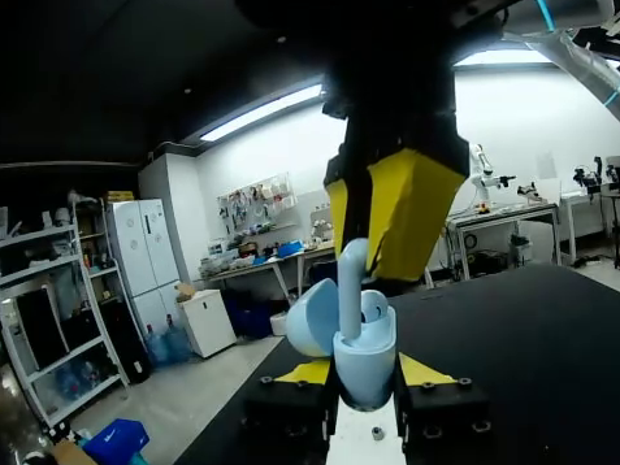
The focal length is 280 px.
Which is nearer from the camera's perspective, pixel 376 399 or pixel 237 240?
pixel 376 399

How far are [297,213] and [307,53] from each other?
1945 millimetres

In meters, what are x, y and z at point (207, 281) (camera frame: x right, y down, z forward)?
(-1.355, 0.596, 3.360)

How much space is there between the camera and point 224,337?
8.579 feet

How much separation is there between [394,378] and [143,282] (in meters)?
3.371

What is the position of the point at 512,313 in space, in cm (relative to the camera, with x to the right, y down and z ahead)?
(34.3, 13.9, 36.2)

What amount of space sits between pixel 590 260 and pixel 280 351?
3.220 m

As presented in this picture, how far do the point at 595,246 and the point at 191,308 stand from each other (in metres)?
4.734

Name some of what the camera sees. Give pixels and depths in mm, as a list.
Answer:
- light-blue earbud case (364, 344): 84 mm

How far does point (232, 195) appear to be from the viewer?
3.651m

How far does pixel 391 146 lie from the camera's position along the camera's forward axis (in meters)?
0.075

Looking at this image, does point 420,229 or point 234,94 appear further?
point 234,94

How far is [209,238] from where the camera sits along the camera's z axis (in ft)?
12.546

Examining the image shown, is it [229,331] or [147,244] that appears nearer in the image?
[229,331]

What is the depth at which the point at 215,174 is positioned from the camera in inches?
148.91

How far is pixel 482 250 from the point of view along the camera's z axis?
251.0 centimetres

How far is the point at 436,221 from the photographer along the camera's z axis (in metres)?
0.077

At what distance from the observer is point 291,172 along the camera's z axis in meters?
3.354
